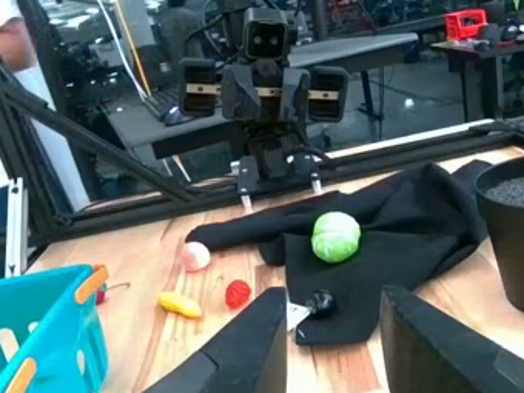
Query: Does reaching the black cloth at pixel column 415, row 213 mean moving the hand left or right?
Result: right
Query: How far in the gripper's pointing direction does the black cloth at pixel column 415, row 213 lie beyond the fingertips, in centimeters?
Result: 40.9
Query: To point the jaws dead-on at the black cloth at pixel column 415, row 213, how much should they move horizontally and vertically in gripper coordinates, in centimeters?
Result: 12.0 to the right, 12.4 down
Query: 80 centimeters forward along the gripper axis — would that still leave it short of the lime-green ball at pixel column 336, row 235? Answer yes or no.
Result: No.
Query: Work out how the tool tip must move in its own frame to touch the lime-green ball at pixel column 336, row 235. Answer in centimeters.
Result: 3.3 to the right, 13.3 down, 37.0 forward
